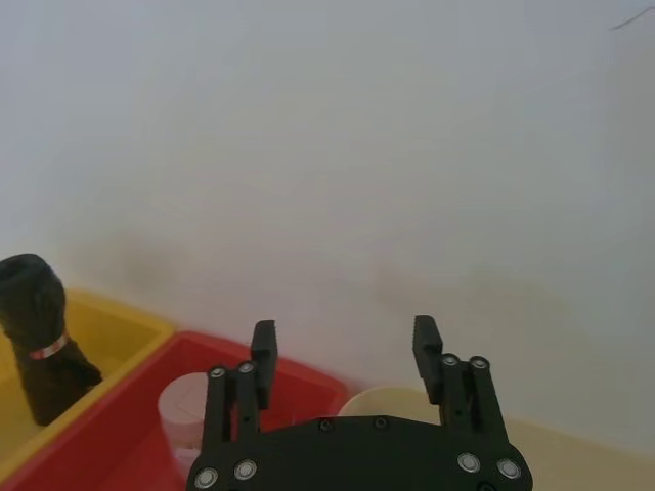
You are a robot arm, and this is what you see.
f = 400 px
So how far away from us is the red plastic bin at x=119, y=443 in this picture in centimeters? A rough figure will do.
Roughly 33 centimetres.

